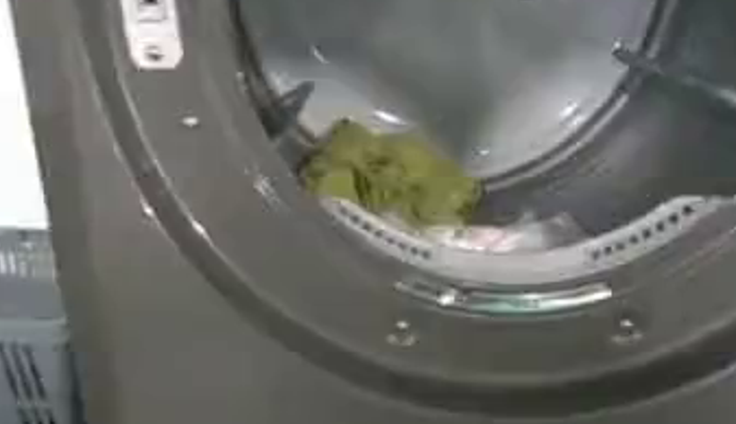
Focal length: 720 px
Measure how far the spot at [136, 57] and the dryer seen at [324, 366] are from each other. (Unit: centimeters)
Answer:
2.4 cm.
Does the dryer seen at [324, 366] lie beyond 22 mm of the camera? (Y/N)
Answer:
Y.
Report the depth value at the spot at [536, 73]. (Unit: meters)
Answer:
0.117 m.
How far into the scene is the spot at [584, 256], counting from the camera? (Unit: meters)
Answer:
0.055 m.
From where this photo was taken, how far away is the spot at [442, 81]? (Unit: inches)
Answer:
4.6 in.
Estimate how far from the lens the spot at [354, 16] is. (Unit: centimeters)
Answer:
11.5 cm.
